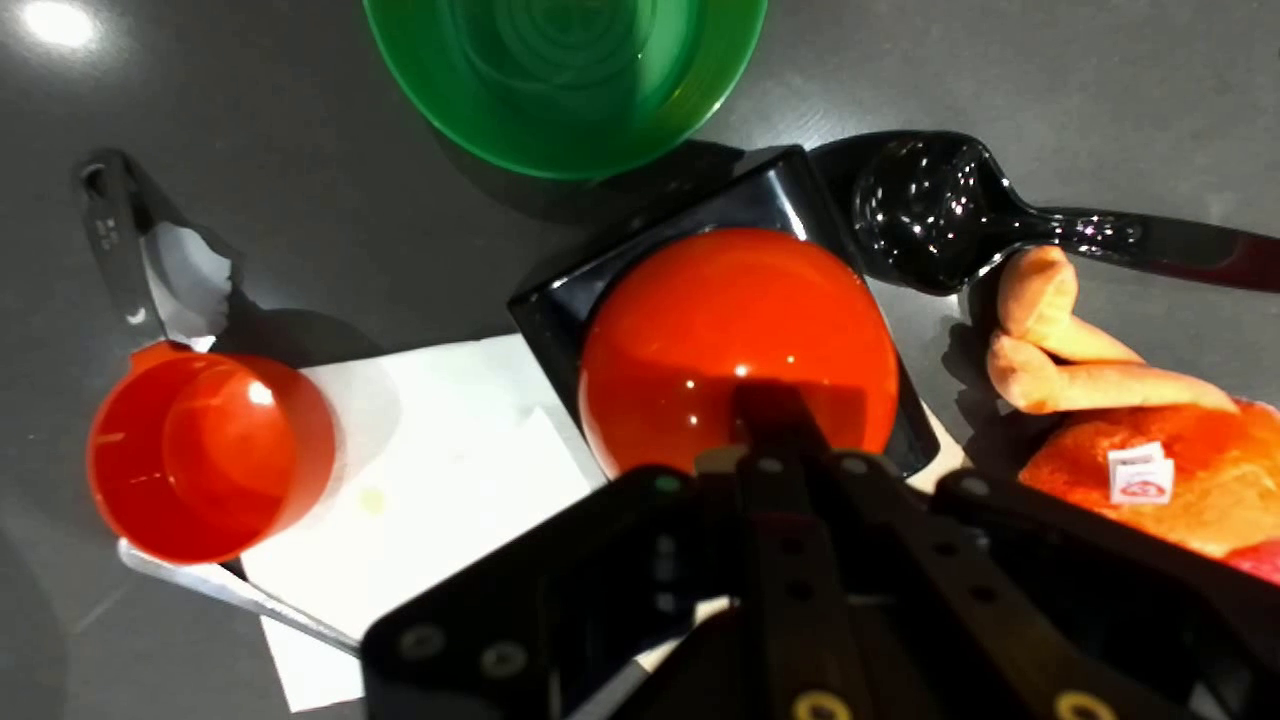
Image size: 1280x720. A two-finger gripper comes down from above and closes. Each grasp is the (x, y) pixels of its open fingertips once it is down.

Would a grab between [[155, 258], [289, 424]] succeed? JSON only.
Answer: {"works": false, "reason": "too_narrow"}

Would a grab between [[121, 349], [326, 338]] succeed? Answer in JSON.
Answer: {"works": true}

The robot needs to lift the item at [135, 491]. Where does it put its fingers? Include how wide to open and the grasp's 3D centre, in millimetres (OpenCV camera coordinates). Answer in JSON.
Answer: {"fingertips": [[117, 377], [333, 355]], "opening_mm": 82, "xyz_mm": [-158, 2, 278]}

